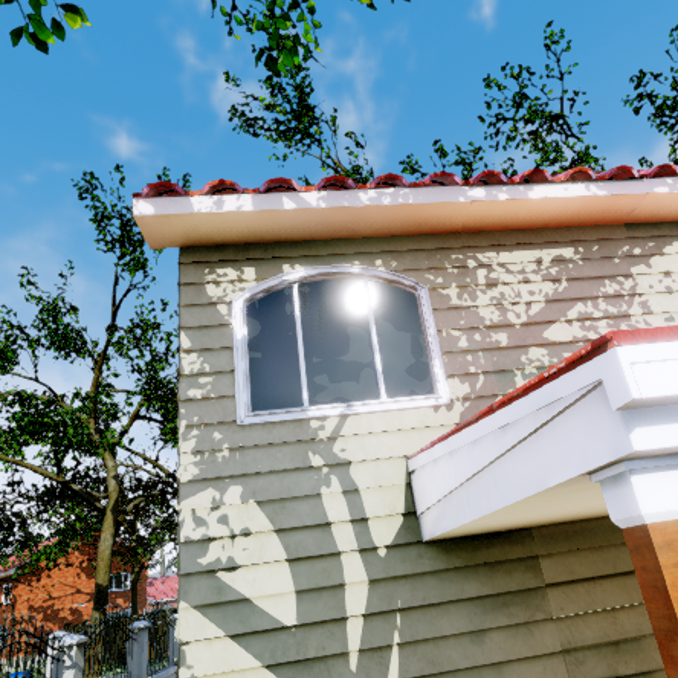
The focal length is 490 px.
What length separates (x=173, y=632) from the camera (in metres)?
13.8

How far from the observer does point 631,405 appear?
1274 millimetres

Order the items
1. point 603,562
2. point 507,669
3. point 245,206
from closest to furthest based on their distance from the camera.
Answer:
1. point 507,669
2. point 603,562
3. point 245,206

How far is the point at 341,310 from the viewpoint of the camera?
509 cm

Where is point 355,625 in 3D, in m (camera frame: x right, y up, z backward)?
(0.12, -2.30, -3.69)

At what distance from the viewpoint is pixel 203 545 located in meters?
3.96

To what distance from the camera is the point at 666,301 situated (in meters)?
5.21

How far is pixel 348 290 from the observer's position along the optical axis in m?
5.20

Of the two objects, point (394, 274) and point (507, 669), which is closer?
point (507, 669)

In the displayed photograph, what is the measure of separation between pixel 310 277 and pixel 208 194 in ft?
4.39

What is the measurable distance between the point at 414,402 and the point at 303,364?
1.14 m

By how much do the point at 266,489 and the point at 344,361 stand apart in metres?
1.44

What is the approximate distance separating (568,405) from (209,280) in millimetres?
4195

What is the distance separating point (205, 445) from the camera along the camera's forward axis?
4341 mm

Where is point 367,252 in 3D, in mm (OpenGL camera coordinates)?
(314, 906, -5376)

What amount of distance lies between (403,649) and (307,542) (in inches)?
44.8

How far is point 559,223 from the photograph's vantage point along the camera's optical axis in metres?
5.58

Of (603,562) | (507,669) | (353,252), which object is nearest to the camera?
(507,669)

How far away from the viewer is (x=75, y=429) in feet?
56.1

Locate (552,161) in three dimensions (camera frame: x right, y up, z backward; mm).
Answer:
(8514, 7009, -19815)

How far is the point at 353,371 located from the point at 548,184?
2912mm

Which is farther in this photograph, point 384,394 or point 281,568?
point 384,394

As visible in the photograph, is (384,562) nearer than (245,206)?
Yes
